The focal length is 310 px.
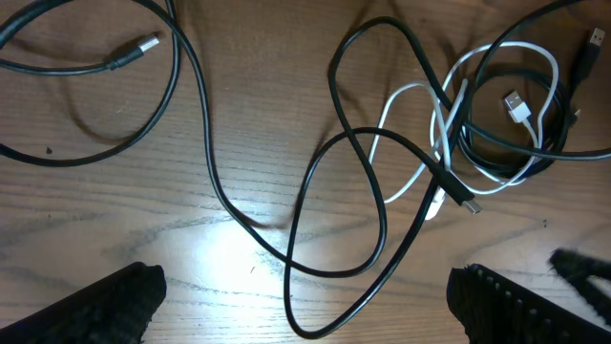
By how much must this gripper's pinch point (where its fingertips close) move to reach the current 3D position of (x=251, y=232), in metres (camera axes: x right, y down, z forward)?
(-0.045, 0.015, 0.156)

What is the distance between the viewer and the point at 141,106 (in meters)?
0.210

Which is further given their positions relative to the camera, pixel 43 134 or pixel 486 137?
pixel 486 137

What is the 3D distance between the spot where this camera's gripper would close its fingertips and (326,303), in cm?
21.6

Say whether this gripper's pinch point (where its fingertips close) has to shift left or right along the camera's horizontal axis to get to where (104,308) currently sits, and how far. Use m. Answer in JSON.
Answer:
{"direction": "left", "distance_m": 0.048}

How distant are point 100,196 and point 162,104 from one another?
8.2 centimetres

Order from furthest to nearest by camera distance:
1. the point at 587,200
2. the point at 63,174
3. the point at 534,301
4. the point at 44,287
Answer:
the point at 587,200 > the point at 44,287 > the point at 63,174 > the point at 534,301

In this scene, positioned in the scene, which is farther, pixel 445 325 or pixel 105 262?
pixel 445 325

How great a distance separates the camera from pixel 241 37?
21.0 centimetres

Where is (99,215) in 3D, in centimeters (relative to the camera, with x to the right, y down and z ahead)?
(-15.3, 3.2, 22.6)

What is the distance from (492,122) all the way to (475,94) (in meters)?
0.032

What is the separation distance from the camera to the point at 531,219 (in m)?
0.311

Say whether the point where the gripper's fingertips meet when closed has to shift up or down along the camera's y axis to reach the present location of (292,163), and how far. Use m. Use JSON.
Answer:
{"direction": "up", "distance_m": 0.041}

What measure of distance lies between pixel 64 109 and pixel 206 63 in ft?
0.319

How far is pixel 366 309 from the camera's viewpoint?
302 mm

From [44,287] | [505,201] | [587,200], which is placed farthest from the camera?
[587,200]

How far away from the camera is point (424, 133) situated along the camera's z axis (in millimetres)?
259

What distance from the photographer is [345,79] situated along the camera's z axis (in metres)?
0.233

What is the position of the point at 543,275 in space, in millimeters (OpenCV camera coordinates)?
(261, 114, 340)

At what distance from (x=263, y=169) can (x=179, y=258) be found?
0.325 ft

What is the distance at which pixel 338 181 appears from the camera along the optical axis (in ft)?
0.840

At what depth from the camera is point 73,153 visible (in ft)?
0.690

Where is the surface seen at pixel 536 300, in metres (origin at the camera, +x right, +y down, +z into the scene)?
(0.053, 0.030, 0.071)

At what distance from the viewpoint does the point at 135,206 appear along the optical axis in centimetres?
22.9

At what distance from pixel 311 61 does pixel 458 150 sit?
150 mm

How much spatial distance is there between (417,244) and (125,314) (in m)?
0.261

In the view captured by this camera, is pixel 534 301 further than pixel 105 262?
No
